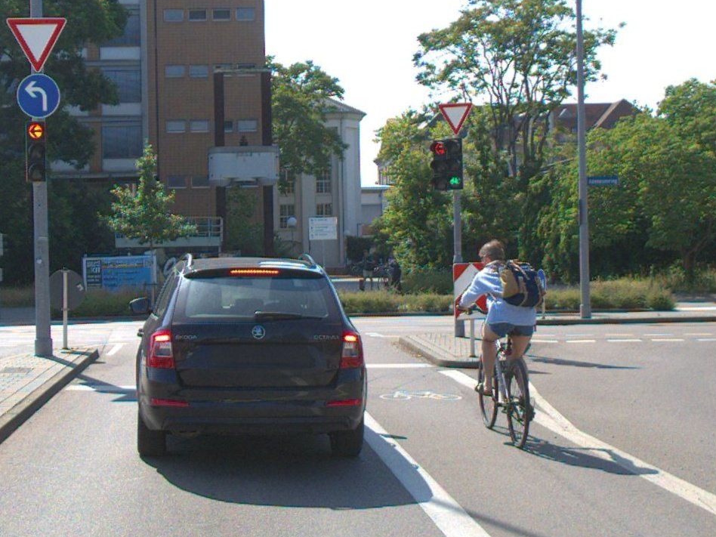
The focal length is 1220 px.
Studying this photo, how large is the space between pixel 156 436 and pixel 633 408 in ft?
18.1

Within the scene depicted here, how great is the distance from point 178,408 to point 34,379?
571 cm

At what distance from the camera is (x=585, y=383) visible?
48.6 ft

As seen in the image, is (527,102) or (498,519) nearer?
(498,519)

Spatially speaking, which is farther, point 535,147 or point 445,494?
point 535,147

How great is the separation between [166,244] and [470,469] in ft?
154

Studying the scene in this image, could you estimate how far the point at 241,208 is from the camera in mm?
70464

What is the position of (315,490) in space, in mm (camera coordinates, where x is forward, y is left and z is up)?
(8040, 282, -1389)

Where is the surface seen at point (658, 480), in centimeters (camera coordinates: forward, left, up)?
(858, -204, -138)

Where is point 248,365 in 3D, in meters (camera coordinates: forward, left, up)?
(8.53, 0.76, -0.65)

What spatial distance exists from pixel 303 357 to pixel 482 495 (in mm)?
1483

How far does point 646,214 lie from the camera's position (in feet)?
160

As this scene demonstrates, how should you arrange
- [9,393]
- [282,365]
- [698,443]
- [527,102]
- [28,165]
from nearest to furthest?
[282,365] < [698,443] < [9,393] < [28,165] < [527,102]

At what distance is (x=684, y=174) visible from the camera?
46668mm

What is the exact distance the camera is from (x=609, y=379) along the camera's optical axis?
15217mm

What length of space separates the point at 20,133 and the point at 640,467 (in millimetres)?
49969

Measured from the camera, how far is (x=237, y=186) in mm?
70007

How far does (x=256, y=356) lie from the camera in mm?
8527

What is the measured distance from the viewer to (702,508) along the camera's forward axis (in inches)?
303

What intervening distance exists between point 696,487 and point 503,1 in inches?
2645

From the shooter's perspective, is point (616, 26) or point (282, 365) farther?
point (616, 26)

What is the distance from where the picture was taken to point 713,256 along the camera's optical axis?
191 feet

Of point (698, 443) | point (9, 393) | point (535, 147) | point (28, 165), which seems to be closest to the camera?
point (698, 443)
